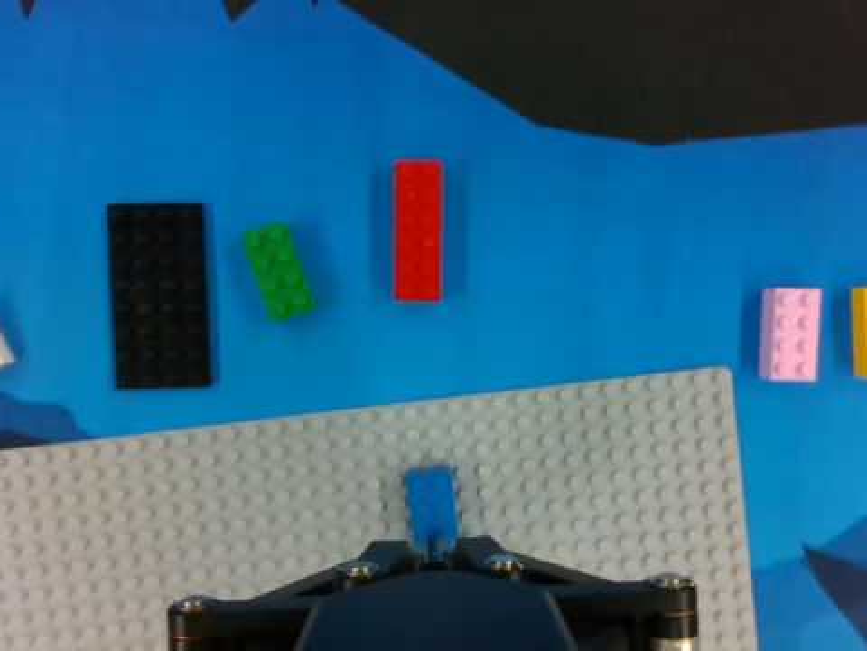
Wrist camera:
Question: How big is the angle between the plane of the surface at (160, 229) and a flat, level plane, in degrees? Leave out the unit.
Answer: 1

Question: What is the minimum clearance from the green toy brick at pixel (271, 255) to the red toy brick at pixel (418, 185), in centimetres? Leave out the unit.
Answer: 2.8

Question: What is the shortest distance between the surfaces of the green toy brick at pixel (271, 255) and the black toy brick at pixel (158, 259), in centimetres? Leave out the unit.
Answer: 1.5

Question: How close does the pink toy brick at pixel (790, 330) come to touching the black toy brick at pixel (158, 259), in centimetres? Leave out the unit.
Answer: 19.2

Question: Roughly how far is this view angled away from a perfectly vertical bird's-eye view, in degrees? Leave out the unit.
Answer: 3

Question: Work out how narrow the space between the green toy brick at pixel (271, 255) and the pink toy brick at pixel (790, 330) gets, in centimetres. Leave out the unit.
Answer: 15.8

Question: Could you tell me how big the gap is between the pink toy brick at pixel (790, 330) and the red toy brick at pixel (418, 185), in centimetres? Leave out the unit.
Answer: 11.4

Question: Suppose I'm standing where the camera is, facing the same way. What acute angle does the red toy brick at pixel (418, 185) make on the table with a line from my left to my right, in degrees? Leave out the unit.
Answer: 90

